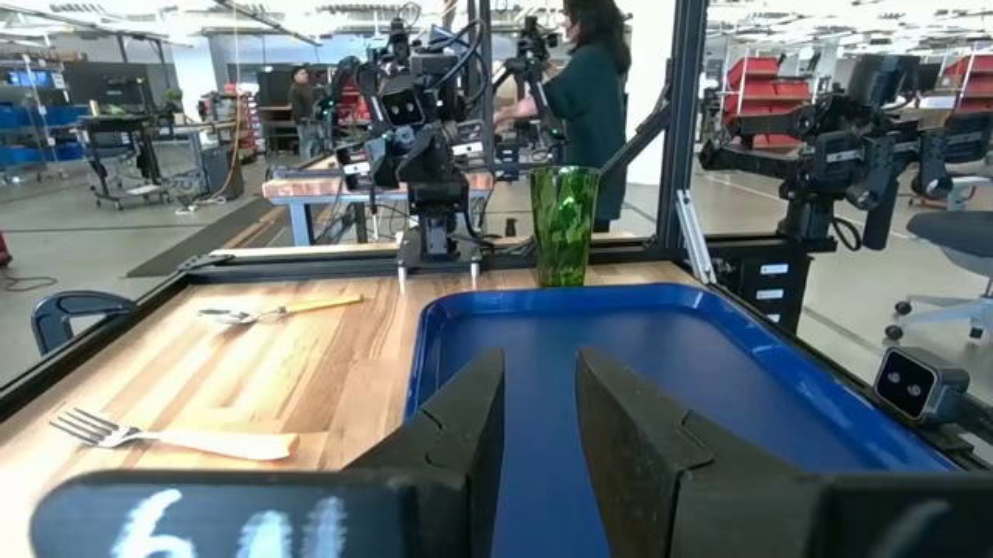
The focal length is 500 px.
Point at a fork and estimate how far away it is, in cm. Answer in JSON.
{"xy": [90, 428], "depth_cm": 41.0}
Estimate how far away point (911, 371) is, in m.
0.389
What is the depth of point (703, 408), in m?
0.423
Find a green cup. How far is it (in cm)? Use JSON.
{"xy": [563, 185], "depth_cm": 64.7}
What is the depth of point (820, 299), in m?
2.909
